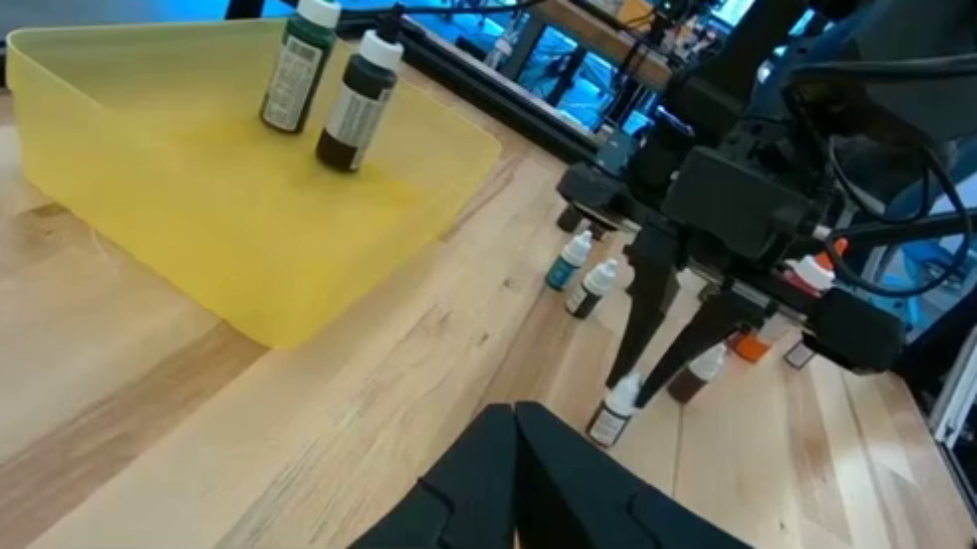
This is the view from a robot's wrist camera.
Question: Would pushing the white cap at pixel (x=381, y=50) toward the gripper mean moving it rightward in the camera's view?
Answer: yes

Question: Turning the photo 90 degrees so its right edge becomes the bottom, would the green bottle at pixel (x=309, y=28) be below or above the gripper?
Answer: above

